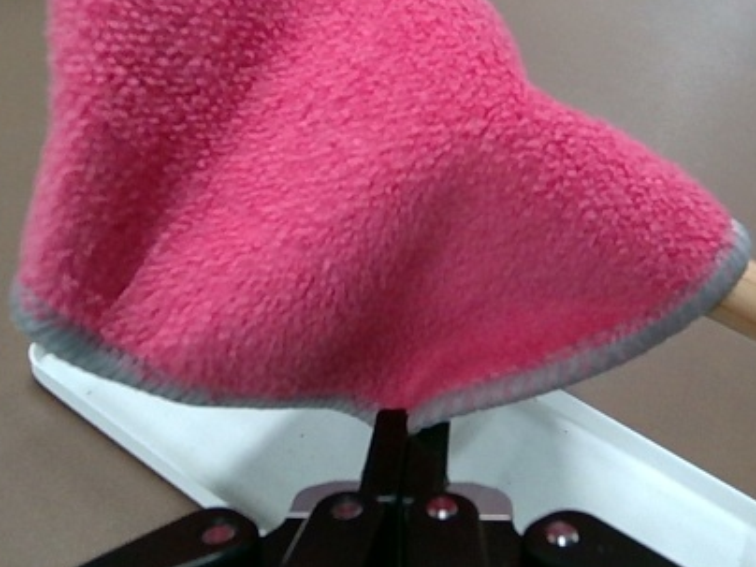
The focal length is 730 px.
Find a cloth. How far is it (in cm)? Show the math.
Pixel: (322, 133)
Endpoints: (51, 117), (704, 190)
Size in pixels = √((704 - 51)² + (190 - 117)²) = 657 px
Physical size ≈ 11.6 cm
Depth = focal length · physical size / size in pixels = 730 · 11.6 / 657 = 12.9 cm
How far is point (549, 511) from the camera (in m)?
0.235
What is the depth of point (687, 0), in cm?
78.5
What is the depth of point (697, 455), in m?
0.271
